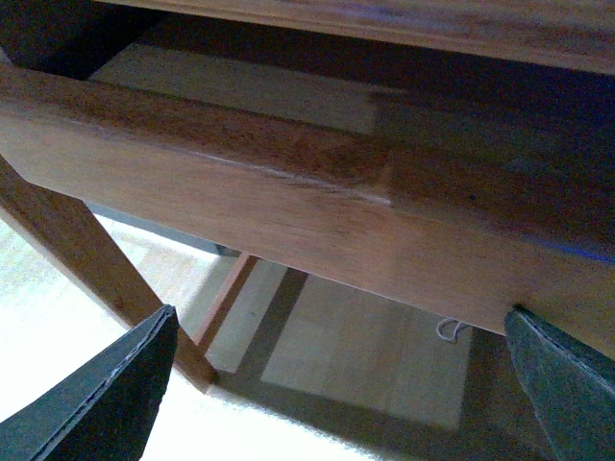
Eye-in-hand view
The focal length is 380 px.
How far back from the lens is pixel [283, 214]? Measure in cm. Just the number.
10.9
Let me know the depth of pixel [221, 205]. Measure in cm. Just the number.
11.7
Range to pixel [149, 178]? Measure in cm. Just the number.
12.1
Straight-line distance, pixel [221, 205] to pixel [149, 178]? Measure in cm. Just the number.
2.6
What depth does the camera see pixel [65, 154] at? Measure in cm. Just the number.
13.0
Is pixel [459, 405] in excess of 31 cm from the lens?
yes
